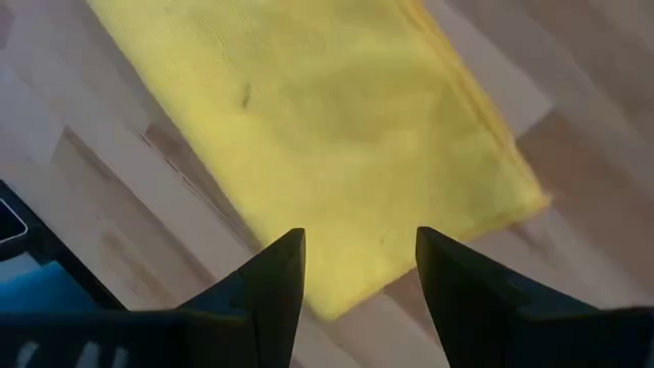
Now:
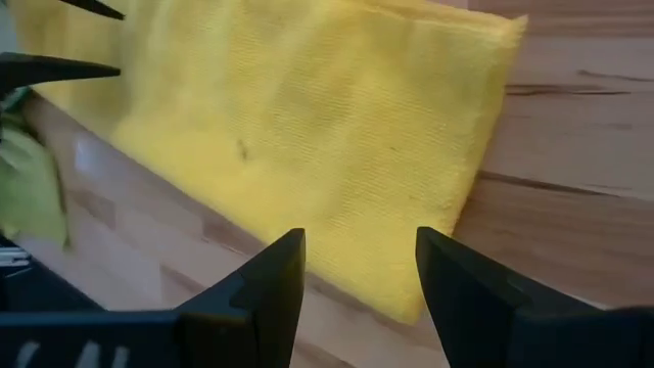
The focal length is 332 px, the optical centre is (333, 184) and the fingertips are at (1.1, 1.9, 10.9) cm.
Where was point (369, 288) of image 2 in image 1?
[315, 281]
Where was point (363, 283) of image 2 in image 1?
[314, 276]
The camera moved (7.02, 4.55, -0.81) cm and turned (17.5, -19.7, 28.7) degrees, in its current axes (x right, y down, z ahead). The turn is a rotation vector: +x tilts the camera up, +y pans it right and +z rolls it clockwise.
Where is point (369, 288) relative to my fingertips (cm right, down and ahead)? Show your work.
In image 1: (315, 281)
Lens distortion: small
With the camera's turn undone = (315, 281) rotated by (-17.5, 19.7, -28.7) degrees = (526, 378)
Parallax in x = 526 - 369 = 157 px
Pixels from centre = 526 - 333 = 193 px
Depth = (focal length × move right - pixels from centre × move ahead) / parallax = (332 × 7.02 - 193 × (-0.81)) / 157 = (2330.64 - (-156.33)) / 157 = 2486.97 / 157 = 15.8 cm
Right of the camera = (x - centre x) × depth / focal length = (369 - 333) × 15.8 / 332 = 1.7 cm
Down from the camera = (y - centre y) × depth / focal length = (288 - 184) × 15.8 / 332 = 4.9 cm
Offset = (right, down, depth) - fingertips = (1.7, 4.9, 15.8) - (1.1, 1.9, 10.9) = (0.6, 3.0, 4.9) cm
Is that point where the fingertips would close? no
